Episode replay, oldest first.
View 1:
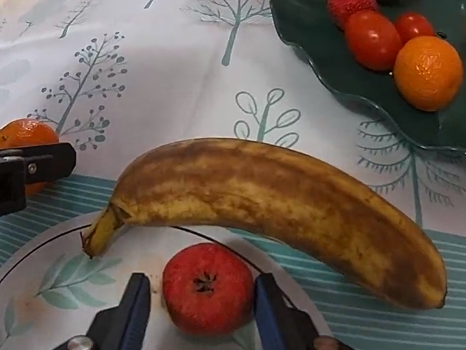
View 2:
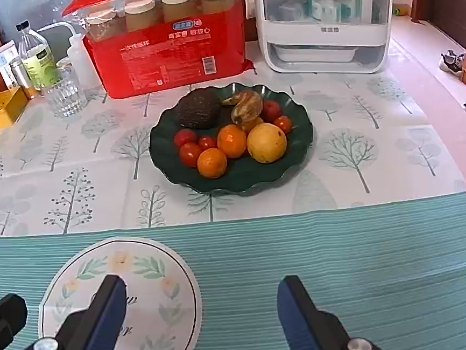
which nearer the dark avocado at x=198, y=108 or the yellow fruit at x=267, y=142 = The yellow fruit
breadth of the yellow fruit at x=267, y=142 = 5 centimetres
